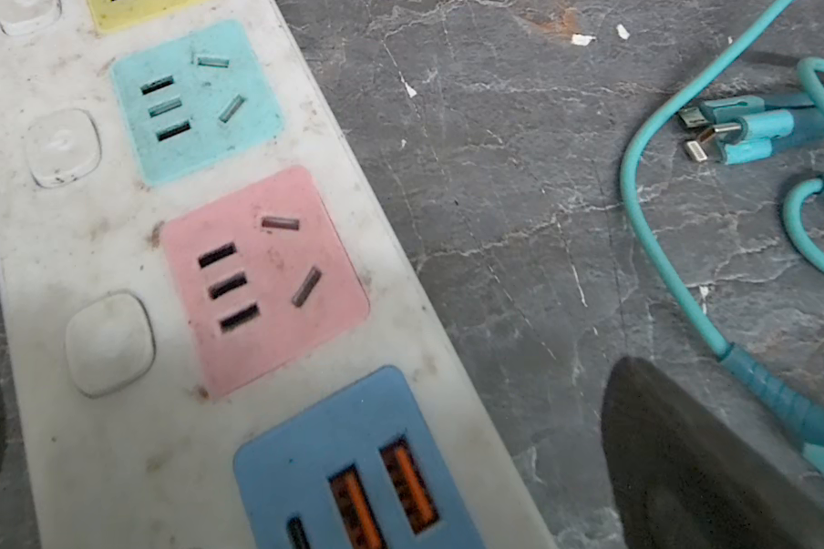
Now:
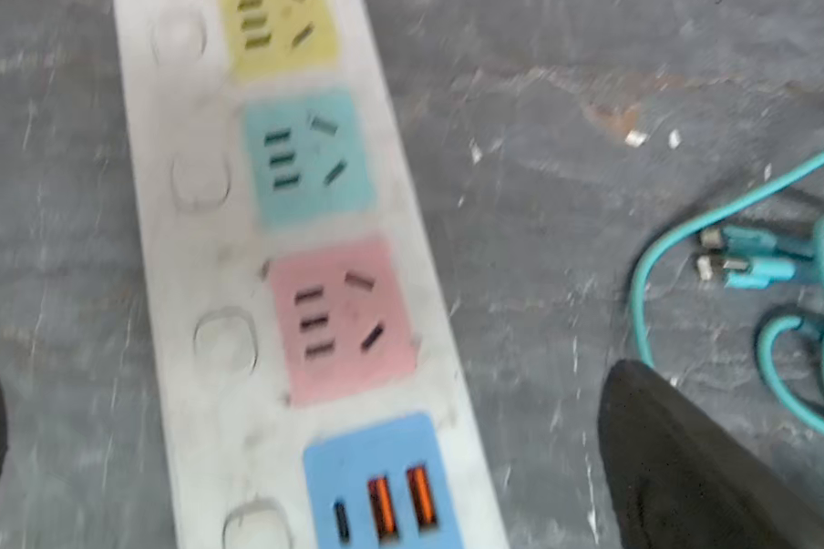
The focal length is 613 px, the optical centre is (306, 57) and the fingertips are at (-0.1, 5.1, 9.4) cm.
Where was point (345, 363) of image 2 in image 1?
[275, 327]
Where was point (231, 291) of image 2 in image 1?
[113, 271]
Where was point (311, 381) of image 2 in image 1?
[232, 360]
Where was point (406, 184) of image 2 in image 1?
[320, 104]
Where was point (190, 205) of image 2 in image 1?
[52, 179]
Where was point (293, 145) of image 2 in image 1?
[177, 91]
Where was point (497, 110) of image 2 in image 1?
[424, 41]
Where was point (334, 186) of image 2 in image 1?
[232, 123]
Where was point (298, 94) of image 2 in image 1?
[177, 35]
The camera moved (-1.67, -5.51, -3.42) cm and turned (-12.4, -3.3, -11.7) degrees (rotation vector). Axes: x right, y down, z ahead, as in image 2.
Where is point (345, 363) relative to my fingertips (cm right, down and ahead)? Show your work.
Same point in image 1: (275, 327)
Lens distortion: small
Without the rotation = (275, 327) rotated by (12.4, 3.3, 11.7) degrees = (274, 173)
Parallax in y = 173 - 363 = -190 px
Pixels from centre = 173 - 57 = 116 px
Depth = (focal length · move down - pixels from centre · move ahead) / parallax = (613 · (-5.51) - 116 · (-3.42)) / (-190) = (-3377.63 - (-396.72)) / (-190) = -2980.91 / (-190) = 15.7 cm
Right of the camera ≈ 1.0 cm
Down from the camera ≈ 7.3 cm
From the fingertips = (right, down, depth) - fingertips = (1.0, 7.3, 15.7) - (-0.1, 5.1, 9.4) = (1.1, 2.2, 6.3) cm
Between the fingers? no
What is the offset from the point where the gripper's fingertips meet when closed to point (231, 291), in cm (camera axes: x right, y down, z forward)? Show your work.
Same point in image 1: (113, 271)
Lens distortion: small
Without the rotation = (113, 271) rotated by (12.4, 3.3, 11.7) degrees = (135, 92)
Parallax in y = 92 - 291 = -199 px
Pixels from centre = 92 - 57 = 35 px
Depth = (focal length · move down - pixels from centre · move ahead) / parallax = (613 · (-5.51) - 35 · (-3.42)) / (-199) = (-3377.63 - (-119.7)) / (-199) = -3257.93 / (-199) = 16.4 cm
Right of the camera ≈ -2.0 cm
Down from the camera ≈ 5.9 cm
From the fingertips = (right, down, depth) - fingertips = (-2.0, 5.9, 16.4) - (-0.1, 5.1, 9.4) = (-1.9, 0.8, 7.0) cm
Between the fingers? no
